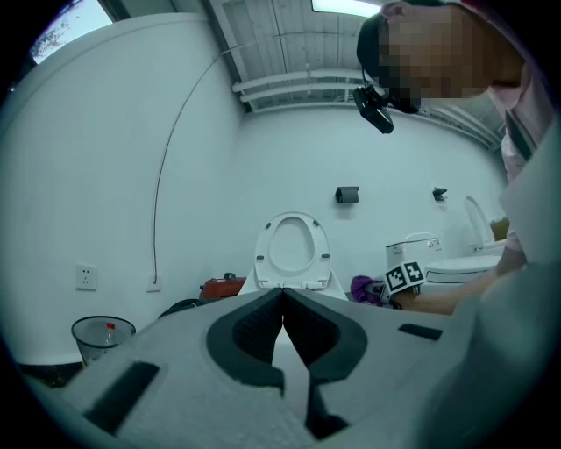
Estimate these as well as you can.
Determine whether the toilet located at (290, 255) is positioned farther from the camera than the point at (221, 189).
1: Yes
2: No

2

Determine whether the point at (298, 243) is positioned farther from the camera than the point at (287, 198).
1: No
2: Yes

1

Determine whether the point at (334, 248) is positioned farther from the camera than the point at (295, 164).
1: Yes
2: No

2

